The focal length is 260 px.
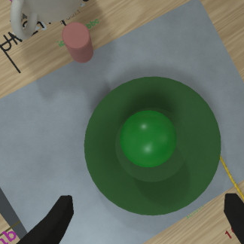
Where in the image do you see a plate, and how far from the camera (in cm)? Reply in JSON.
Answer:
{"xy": [168, 177], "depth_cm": 32.9}

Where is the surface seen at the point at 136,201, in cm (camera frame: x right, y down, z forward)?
(1.8, 9.5, 31.4)

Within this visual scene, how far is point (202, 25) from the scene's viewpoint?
1.108 ft

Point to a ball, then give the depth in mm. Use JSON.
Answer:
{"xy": [147, 139], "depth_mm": 264}

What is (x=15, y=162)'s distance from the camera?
1.064 ft

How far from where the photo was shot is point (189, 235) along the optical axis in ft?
1.100

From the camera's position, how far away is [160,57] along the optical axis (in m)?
0.334

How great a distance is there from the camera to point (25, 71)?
1.079 feet

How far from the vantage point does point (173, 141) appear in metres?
0.275

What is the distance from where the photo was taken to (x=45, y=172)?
0.326m

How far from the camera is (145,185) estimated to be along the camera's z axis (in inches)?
12.79

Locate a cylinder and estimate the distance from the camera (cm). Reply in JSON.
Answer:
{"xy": [77, 41], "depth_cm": 27.0}
